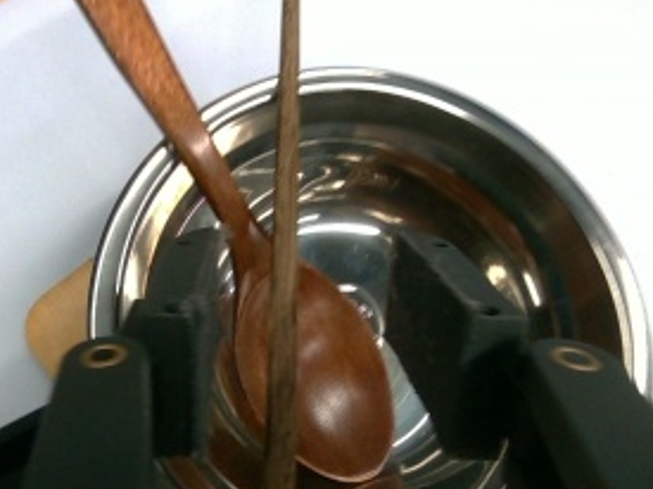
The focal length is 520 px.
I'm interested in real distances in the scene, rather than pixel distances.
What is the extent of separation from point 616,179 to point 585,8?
9.2 centimetres

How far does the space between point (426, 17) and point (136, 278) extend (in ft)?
0.599

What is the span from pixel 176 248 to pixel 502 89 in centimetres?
18.2

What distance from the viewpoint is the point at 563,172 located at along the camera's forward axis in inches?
6.03

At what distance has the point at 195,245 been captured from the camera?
95 millimetres

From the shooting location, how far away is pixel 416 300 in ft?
0.311

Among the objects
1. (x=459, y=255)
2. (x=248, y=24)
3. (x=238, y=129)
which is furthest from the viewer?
(x=248, y=24)

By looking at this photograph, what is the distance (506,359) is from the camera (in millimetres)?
77

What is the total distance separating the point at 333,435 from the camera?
0.366ft

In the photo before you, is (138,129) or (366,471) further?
(138,129)

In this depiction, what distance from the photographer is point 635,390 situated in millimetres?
67

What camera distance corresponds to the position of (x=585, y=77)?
0.240m

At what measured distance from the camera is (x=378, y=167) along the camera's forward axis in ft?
0.549

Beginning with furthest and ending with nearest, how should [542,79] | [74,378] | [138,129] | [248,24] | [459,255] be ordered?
[542,79]
[248,24]
[138,129]
[459,255]
[74,378]

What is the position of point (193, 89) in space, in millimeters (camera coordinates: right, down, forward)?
(-53, -62, 198)

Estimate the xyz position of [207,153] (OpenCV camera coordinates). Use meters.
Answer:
(-0.030, -0.023, 0.128)

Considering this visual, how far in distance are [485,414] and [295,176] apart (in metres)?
0.057

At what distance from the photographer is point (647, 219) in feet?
0.714

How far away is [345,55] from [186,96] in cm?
11.0

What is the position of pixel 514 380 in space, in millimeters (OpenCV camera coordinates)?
(26, 19, 75)

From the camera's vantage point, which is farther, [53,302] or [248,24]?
[248,24]

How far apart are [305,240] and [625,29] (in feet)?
0.636
